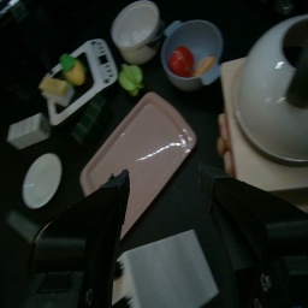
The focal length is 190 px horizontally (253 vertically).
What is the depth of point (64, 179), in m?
0.42
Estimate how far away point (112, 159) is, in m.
0.41
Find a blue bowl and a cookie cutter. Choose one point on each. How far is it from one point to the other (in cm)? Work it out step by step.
Blue bowl: pixel (193, 39), depth: about 43.1 cm
Cookie cutter: pixel (24, 130), depth: about 48.5 cm
Gap across the image: about 45.2 cm
Depth gap = 48.5 - 43.1 = 5.4 cm
Distance = sqrt(gap across the image^2 + depth gap^2) = sqrt(45.2^2 + 5.4^2) = 45.5 cm
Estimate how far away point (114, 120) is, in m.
0.45
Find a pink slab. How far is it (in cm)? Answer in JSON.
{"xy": [140, 151], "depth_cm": 39.6}
